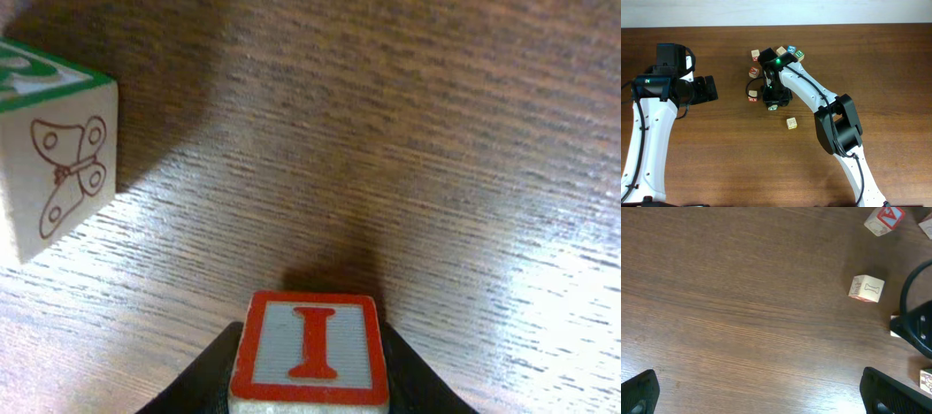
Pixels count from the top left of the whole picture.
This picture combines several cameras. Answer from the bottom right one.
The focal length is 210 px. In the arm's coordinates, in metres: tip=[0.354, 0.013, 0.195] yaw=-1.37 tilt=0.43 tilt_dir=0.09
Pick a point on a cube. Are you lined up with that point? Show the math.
Cube: at (885, 217)
Where the gripper would land: (752, 326)
Offset right in the picture ≈ 0.173 m
Offset up in the picture ≈ 0.149 m
Picture right, in the arm's axes = (cos(yaw), sin(yaw)) = (cos(-1.37), sin(-1.37)) = (0.199, -0.980)
Picture up, in the arm's axes = (-sin(yaw), cos(yaw)) = (0.980, 0.199)
Move = offset right × picture right + offset up × picture up = 0.173 × (0.199, -0.980) + 0.149 × (0.980, 0.199) = (0.180, -0.140) m
Goal = tip + move = (0.354, 0.013) + (0.180, -0.140) = (0.534, -0.127) m
Length of the move = √(0.180² + (-0.140)²) = 0.228 m
Lined up (within 0.02 m)? 0.228 ≥ 0.02, so no
